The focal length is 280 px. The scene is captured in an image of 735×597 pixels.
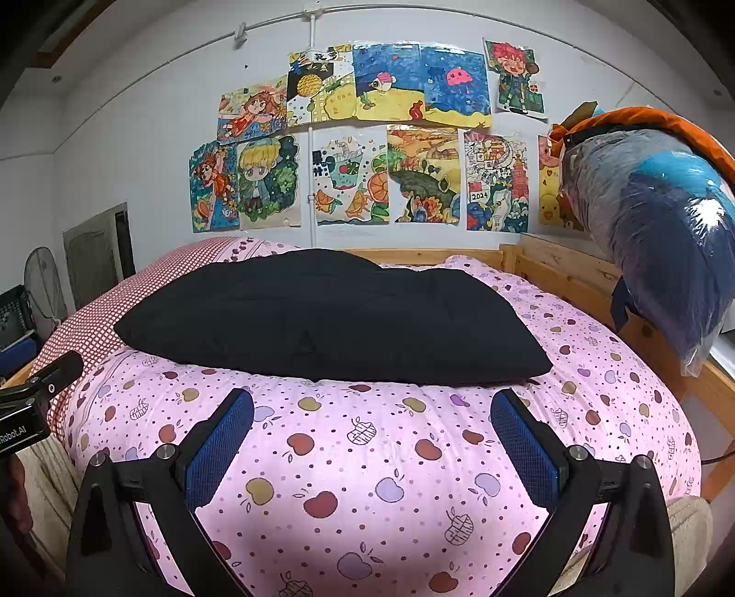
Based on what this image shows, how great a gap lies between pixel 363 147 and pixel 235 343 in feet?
2.829

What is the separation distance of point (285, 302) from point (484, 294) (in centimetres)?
25.2

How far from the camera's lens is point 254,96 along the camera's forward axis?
2.623ft

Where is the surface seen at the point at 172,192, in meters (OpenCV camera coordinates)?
(-0.866, -0.513, 0.945)

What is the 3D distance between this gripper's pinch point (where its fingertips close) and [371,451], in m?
0.075

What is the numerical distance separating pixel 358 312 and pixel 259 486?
17.5cm

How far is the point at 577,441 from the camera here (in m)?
0.179

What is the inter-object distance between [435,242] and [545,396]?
81.0cm

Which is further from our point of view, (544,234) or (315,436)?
(544,234)

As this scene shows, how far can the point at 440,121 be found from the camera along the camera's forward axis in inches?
32.08

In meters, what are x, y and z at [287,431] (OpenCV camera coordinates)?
(-0.059, 0.088, 0.185)

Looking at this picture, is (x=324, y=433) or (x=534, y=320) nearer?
(x=324, y=433)

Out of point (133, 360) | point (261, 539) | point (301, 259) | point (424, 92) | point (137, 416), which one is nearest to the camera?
point (261, 539)

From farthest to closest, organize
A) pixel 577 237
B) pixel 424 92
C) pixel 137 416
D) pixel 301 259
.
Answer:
pixel 577 237, pixel 424 92, pixel 301 259, pixel 137 416

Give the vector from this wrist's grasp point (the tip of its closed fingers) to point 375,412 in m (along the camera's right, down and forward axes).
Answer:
(0.004, 0.044, 0.082)

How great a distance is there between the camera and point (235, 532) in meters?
0.114

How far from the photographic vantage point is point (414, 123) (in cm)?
83.1

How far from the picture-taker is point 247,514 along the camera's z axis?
0.125m

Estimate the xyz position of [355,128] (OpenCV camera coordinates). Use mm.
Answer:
(-49, -634, 847)

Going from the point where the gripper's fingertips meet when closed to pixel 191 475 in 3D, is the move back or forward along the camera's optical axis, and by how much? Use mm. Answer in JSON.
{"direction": "back", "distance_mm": 72}

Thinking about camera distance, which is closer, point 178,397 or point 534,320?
point 178,397

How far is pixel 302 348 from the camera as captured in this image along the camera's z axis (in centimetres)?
25.7

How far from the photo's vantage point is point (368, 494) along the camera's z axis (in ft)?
0.483

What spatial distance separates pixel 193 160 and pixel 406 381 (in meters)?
1.211

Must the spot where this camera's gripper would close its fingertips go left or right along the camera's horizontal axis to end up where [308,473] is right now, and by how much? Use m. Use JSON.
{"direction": "left", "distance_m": 0.040}

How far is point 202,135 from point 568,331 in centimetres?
134.0

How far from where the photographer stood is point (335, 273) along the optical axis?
34.7 centimetres
